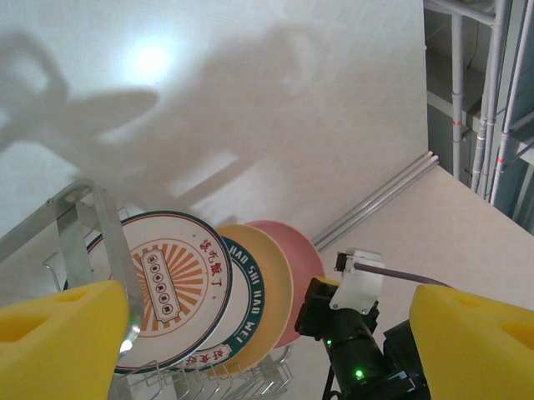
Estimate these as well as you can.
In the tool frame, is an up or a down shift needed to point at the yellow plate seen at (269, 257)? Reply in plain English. For pointing at the yellow plate seen at (269, 257), the required vertical shift in the end effector's frame is down.
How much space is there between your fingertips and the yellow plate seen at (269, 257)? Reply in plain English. Measured at the fingertips, my distance to the yellow plate is 0.349 m.
